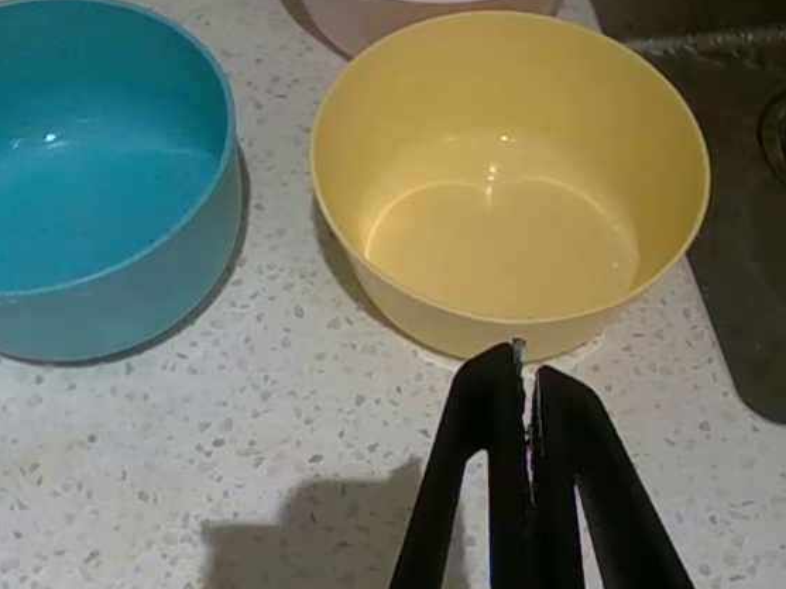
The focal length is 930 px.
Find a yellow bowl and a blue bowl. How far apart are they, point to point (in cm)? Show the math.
Yellow bowl: at (511, 176), depth: about 33.8 cm
Blue bowl: at (44, 168), depth: about 32.8 cm
Offset across the image: about 16.7 cm
Depth offset = 33.8 - 32.8 = 1.0 cm
Total distance = sqrt(offset across the image^2 + depth offset^2) = sqrt(16.7^2 + 1.0^2) = 16.7 cm
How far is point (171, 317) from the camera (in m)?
0.292
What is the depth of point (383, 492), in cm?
29.3
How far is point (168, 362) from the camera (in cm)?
30.7
